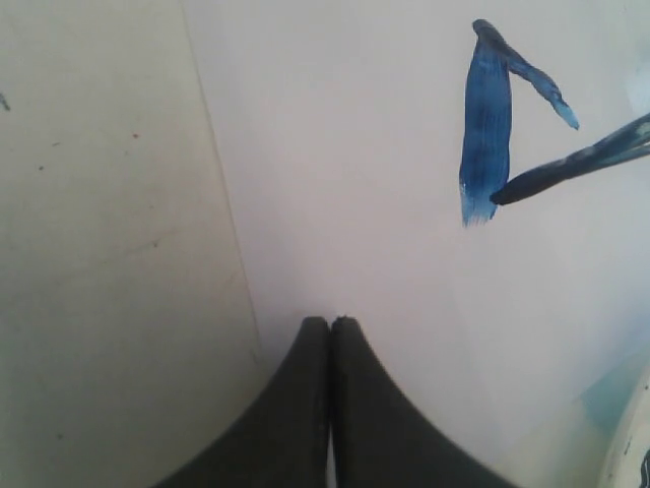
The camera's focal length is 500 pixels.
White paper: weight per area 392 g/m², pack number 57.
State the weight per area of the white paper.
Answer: 392 g/m²
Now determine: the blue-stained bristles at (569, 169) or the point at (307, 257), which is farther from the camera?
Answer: The blue-stained bristles at (569, 169).
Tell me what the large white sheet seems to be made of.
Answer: Paper
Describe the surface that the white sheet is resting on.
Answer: It is a pale, flat tabletop with a few small specks and marks on it.
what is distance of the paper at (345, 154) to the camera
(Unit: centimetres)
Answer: 15.7 cm.
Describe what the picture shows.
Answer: A dark two-fingered gripper is above a white sheet of paper on a pale table, with blue paint strokes on the sheet and a blue-stained brush tip touching them.
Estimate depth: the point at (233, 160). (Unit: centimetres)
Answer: 13.2 cm.
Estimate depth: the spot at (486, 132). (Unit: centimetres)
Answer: 20.6 cm.
